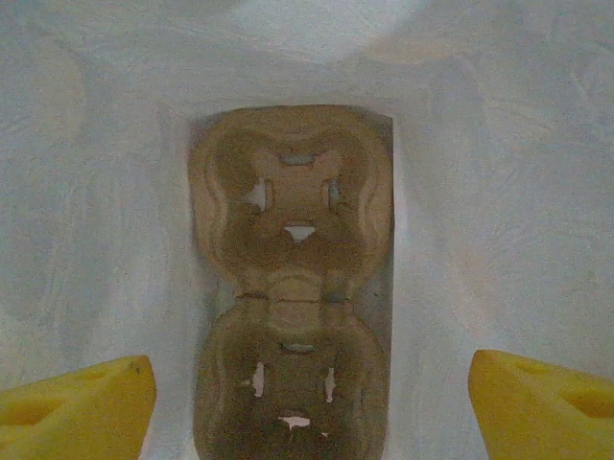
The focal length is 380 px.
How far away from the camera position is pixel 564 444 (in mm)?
62

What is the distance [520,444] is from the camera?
7.4cm

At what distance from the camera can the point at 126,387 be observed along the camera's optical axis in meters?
0.08

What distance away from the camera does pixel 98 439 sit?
2.80 inches

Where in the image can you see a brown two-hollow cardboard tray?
(293, 212)

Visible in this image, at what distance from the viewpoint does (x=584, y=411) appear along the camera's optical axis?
2.77 inches

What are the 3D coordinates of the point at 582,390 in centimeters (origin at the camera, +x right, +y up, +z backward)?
(5.2, -3.1, -7.1)

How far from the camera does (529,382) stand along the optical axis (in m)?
0.07

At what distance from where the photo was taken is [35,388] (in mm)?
73

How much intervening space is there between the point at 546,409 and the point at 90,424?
0.271ft

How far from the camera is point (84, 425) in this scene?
67 mm

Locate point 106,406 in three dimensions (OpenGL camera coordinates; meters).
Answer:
(-0.040, -0.035, -0.074)
